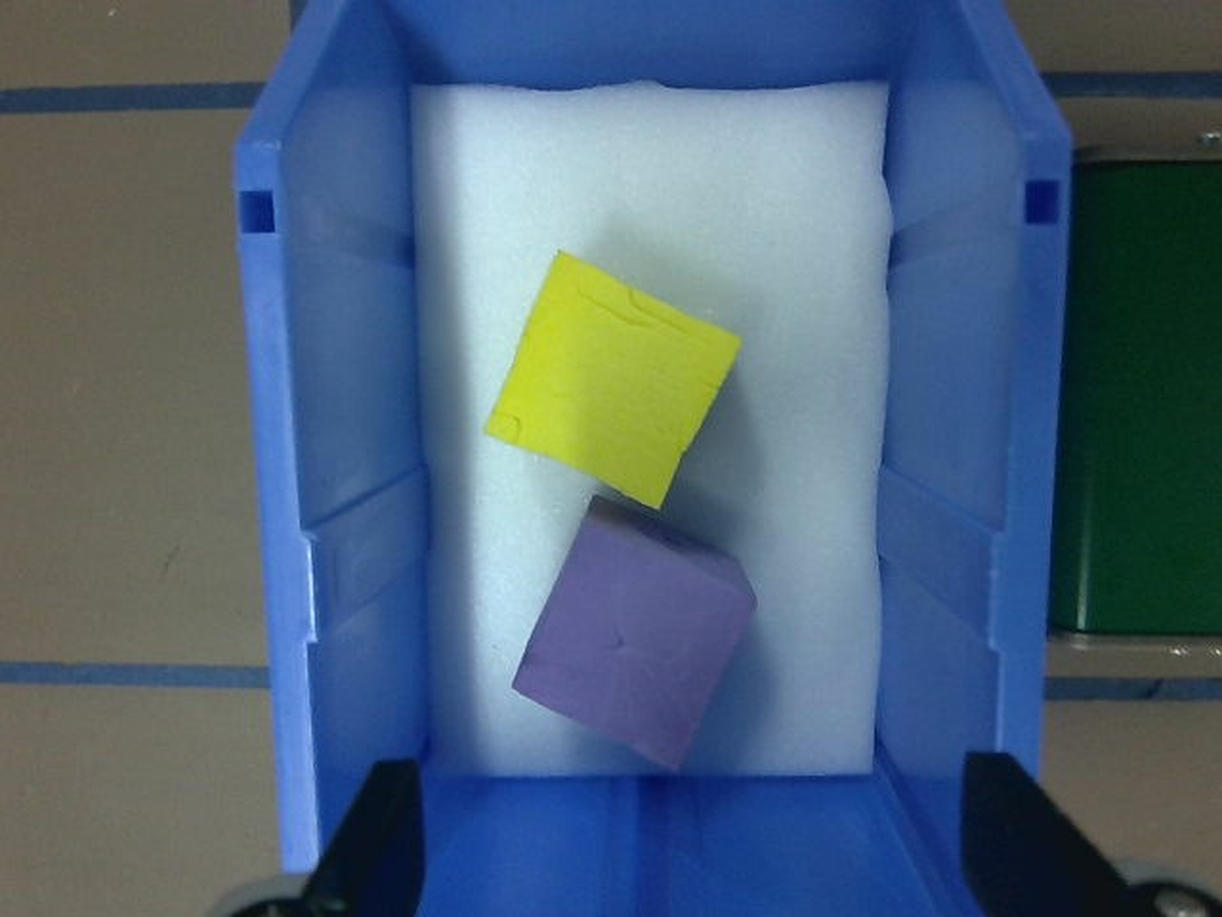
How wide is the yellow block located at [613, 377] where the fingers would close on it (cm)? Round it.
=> Just about 6 cm.
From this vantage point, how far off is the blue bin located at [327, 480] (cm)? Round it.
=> It's roughly 25 cm from the lens.
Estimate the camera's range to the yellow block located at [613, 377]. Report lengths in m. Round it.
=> About 0.27 m.
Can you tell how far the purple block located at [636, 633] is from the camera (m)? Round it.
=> Roughly 0.27 m.
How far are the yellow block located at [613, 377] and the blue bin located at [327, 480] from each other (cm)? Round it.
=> Roughly 9 cm.
